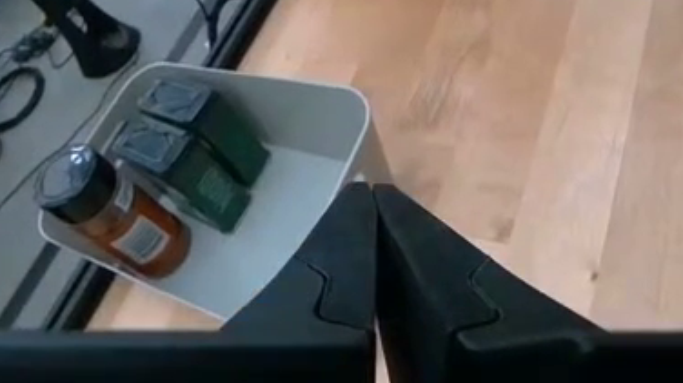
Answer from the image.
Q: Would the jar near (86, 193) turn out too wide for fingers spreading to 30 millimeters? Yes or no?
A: yes
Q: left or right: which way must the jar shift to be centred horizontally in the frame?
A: right
